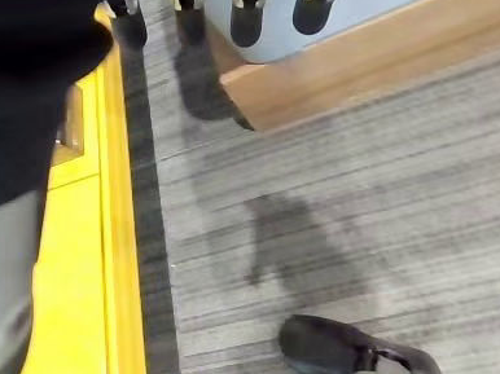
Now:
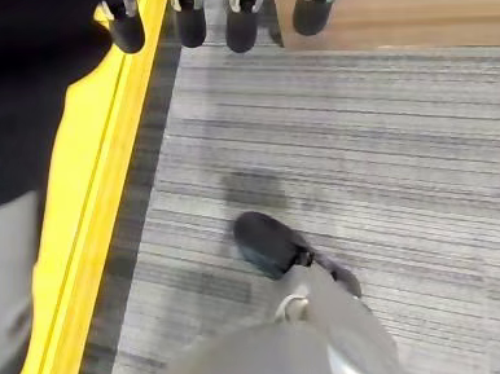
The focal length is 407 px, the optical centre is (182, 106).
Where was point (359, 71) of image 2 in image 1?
[335, 130]
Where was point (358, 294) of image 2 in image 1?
out of view
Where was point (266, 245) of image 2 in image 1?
[321, 354]
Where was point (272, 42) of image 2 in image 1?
[242, 128]
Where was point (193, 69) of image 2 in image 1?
[175, 182]
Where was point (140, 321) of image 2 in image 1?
out of view
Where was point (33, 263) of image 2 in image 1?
on the gripper
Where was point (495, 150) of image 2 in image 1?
[499, 166]
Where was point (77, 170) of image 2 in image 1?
out of view
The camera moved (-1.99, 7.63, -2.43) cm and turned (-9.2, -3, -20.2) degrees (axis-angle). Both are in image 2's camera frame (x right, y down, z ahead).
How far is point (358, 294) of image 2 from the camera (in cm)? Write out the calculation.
Match in image 1: out of view, so can't triangulate
Estimated depth ≈ 52.3 cm
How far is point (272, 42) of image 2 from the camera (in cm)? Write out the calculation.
Match in image 1: (242, 128)
Lens distortion: small
Without the rotation = (242, 128) rotated by (9.2, 3, 20.2) degrees = (264, 87)
Disparity in y = 87 - 42 = 45 px
Pixels from centre = 87 - 106 = -19 px
Depth = (focal length · move down - pixels from centre · move ahead) / disparity = (407 · 7.63 - (-19) · (-2.43)) / 45 = (3105.41 - 46.17) / 45 = 3059.24 / 45 = 68.0 cm
